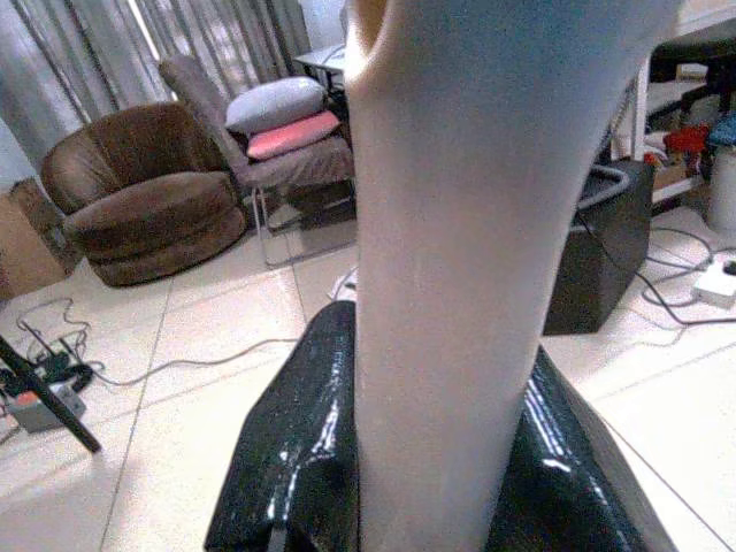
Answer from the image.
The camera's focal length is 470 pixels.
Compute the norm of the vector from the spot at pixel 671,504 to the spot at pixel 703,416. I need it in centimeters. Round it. 20 centimeters
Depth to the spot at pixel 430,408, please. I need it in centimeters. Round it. 5 centimeters
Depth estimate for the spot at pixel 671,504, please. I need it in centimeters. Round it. 76 centimeters
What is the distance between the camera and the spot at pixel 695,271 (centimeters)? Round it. 118 centimeters
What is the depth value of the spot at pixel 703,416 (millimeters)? 865 millimeters
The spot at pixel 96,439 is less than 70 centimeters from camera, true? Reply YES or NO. NO
